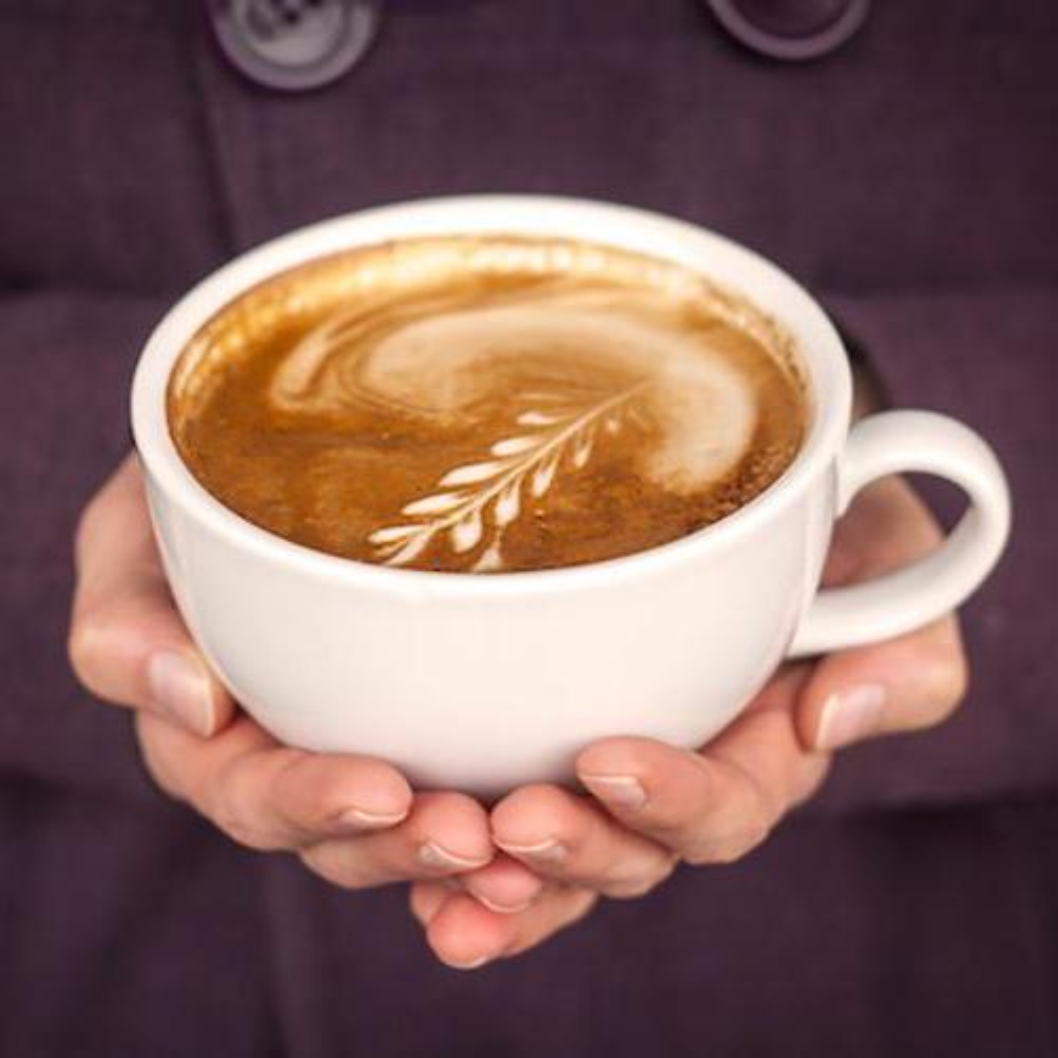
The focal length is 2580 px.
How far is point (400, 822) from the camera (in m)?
0.425
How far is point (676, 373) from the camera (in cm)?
47.3
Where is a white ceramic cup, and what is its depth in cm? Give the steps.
Location: (551, 623)
Endpoints: (176, 591), (1008, 515)
Span in the image = √((1008 − 176)² + (591 − 515)²) = 835 px
Real span ≈ 13.3 cm
Depth = focal length × real span ÷ span in the image = 2580 × 13.3 ÷ 835 = 41.1 cm
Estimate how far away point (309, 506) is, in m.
0.430
